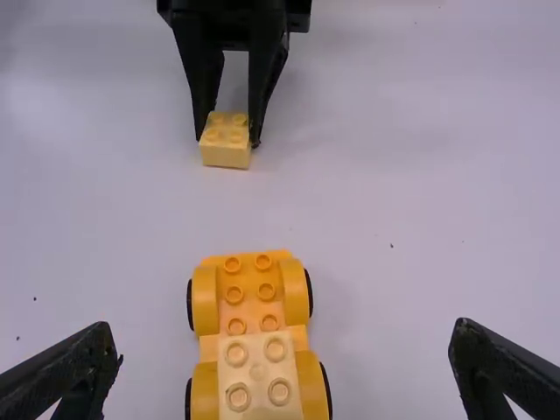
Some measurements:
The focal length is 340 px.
Question: Compare the depth of the yellow car and the pale yellow block at (224, 143). Which is farther?
Answer: the pale yellow block

Question: How wide is the pale yellow block at (224, 143) where the fingers would close on it?
Answer: 32 millimeters

Question: dist the pale yellow block at (224, 143) to the yellow car at (249, 301)?
Answer: 108 millimeters

